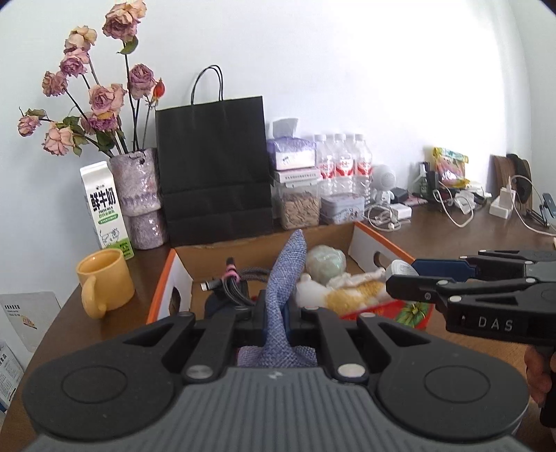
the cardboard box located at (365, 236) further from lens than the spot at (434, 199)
No.
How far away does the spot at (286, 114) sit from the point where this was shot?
0.662 m.
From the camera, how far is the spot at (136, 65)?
0.387 m.
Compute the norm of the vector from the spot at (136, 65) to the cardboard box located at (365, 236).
0.556 m.
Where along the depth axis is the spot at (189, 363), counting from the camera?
0.061 m.
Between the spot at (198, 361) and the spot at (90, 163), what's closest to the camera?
The spot at (198, 361).
